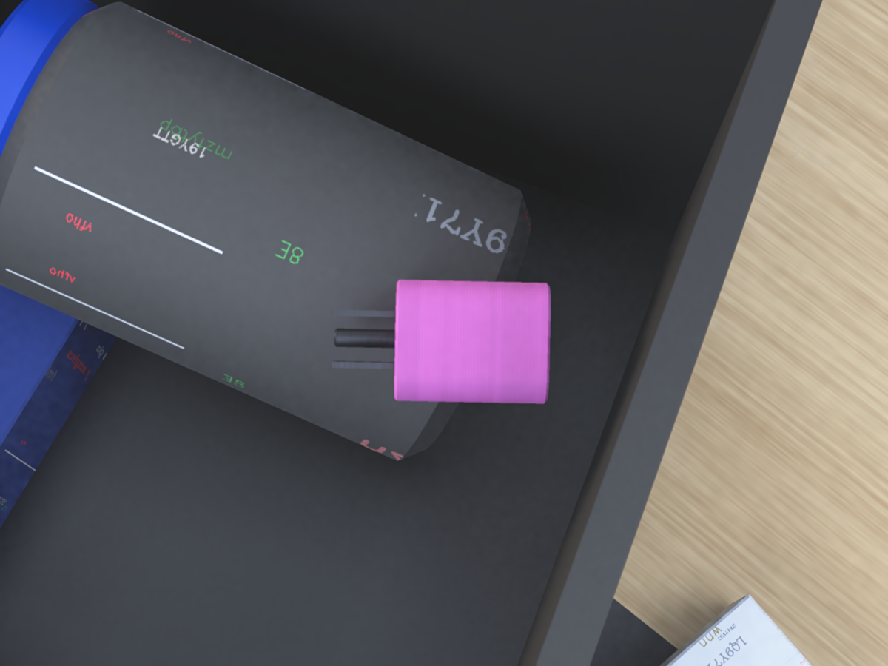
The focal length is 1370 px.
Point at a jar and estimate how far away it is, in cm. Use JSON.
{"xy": [229, 214], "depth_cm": 35.4}
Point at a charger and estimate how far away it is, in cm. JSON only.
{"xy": [462, 341], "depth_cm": 32.6}
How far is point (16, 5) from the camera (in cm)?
47.5
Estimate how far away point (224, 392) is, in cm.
45.3
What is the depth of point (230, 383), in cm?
38.7
